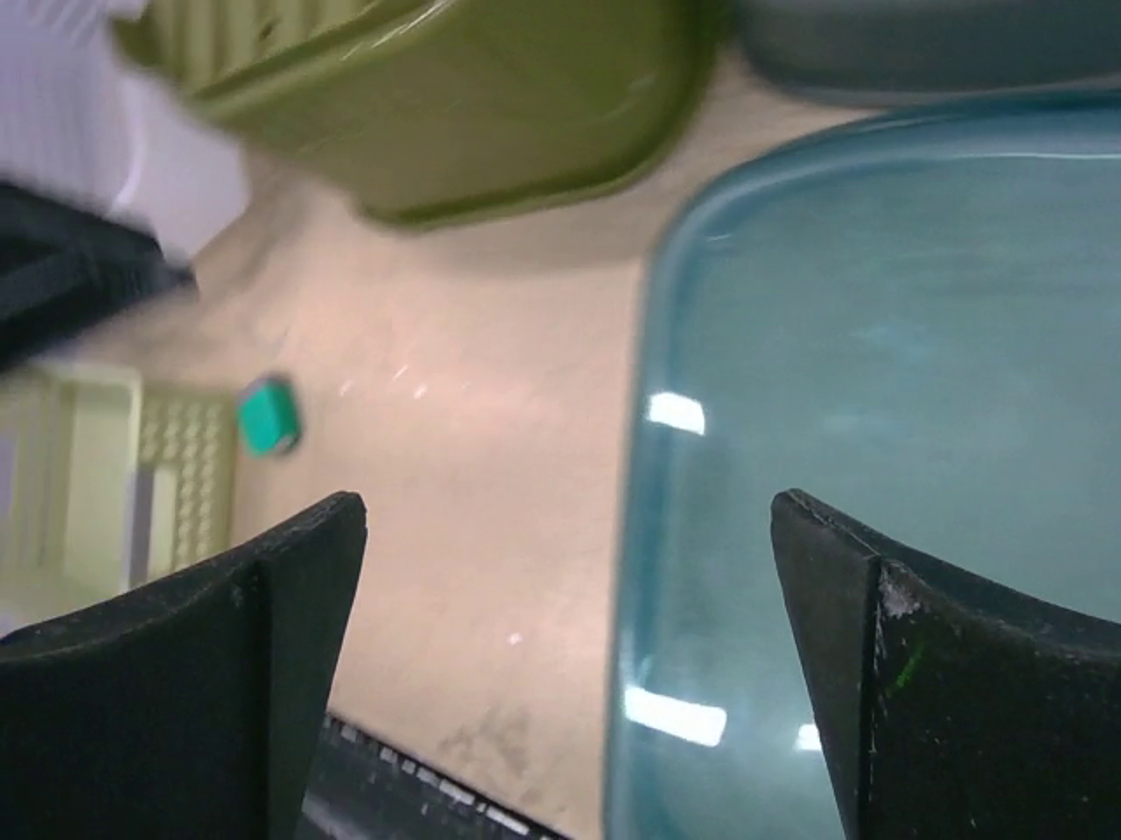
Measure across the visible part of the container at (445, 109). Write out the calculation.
Physical size ≈ 23.7 cm
Edges: (197, 112), (690, 112)
Apparent size = 690 − 197 = 493 px
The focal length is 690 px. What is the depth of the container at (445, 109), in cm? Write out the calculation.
Depth = focal length × physical size / apparent size = 690 × 23.7 / 493 = 33.2 cm
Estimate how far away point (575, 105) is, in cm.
30.8
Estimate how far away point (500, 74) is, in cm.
28.1
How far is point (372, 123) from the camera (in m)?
0.316
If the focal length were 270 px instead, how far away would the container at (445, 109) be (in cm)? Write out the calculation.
Depth = focal length × physical size / apparent size = 270 × 23.7 / 493 = 13.0 cm
